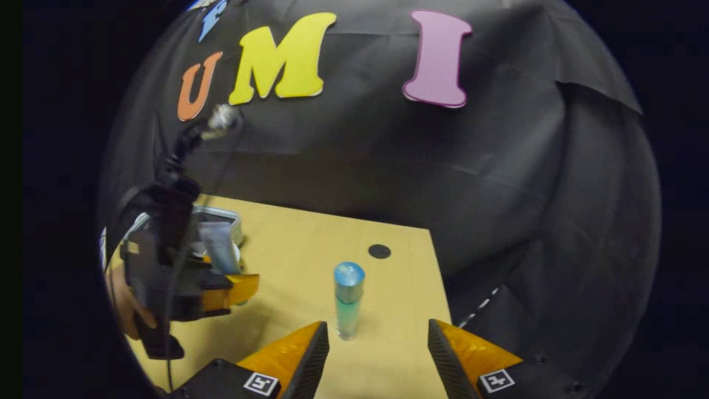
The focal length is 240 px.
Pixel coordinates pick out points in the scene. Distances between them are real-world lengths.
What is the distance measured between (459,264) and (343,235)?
454 millimetres

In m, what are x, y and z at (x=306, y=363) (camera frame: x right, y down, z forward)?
(-0.024, 0.082, 0.084)

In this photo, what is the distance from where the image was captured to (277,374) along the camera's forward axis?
0.236 feet

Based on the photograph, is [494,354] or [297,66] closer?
[494,354]

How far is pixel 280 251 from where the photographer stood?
1.842 ft

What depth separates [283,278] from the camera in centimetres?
47.0

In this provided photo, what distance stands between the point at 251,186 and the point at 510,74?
92.2 centimetres

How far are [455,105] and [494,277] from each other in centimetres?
72.8

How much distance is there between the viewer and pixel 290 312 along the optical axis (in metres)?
0.385

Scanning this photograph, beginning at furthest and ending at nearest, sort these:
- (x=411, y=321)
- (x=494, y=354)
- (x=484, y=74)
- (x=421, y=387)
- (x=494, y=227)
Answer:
(x=494, y=227), (x=484, y=74), (x=411, y=321), (x=421, y=387), (x=494, y=354)

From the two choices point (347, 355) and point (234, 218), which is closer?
point (347, 355)

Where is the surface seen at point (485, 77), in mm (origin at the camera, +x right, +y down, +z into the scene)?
(352, -416, 538)

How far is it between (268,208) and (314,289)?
424 mm

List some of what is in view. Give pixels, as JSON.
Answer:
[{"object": "tube", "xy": [220, 246]}]

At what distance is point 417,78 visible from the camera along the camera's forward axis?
55.4cm

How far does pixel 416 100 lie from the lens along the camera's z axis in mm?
578

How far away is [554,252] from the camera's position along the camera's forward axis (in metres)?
0.596

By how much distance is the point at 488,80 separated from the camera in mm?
541
